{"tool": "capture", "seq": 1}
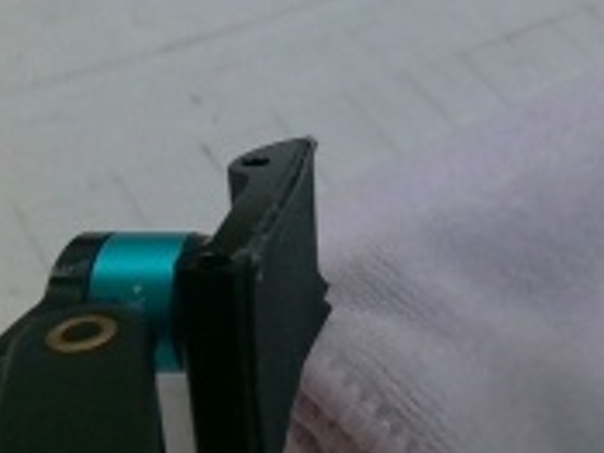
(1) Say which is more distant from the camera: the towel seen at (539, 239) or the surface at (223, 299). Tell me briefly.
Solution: My answer is the towel seen at (539, 239).
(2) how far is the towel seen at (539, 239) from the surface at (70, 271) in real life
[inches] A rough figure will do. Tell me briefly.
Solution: They're about 4in apart.
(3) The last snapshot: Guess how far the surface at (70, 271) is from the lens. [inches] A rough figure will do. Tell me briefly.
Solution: 3in from the camera.
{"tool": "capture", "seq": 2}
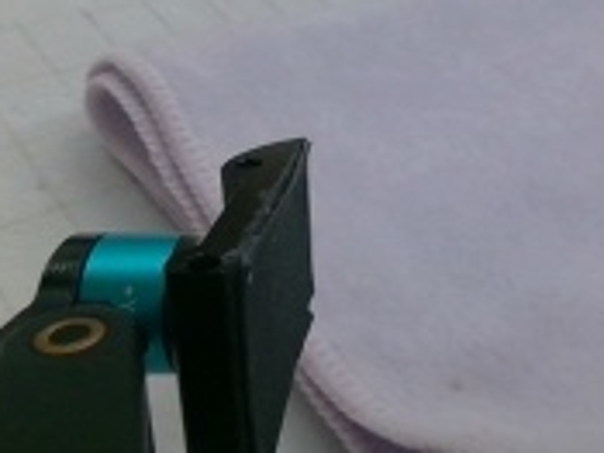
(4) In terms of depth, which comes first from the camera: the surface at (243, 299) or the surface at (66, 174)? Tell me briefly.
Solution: The surface at (243, 299) is closer.
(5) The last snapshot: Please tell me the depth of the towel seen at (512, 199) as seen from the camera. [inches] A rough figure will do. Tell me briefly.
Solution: I'd estimate 8in.
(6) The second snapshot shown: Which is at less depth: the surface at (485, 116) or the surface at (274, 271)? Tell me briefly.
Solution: The surface at (274, 271), it seems.
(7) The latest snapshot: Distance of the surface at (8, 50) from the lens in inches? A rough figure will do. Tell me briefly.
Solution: The surface at (8, 50) sits about 9in away.
